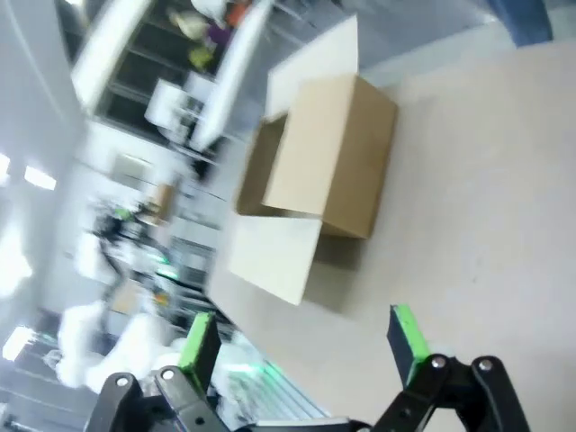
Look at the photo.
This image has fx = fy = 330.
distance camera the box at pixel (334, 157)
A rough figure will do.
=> 47 cm.
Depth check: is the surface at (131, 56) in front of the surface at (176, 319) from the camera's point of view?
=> No.
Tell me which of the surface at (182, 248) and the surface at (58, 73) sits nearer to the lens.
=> The surface at (182, 248).
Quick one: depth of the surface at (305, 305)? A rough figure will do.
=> 61 cm.
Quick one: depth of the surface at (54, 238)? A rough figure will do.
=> 446 cm.
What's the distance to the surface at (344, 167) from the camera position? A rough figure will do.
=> 47 cm.
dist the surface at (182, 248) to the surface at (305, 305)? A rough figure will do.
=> 186 cm.
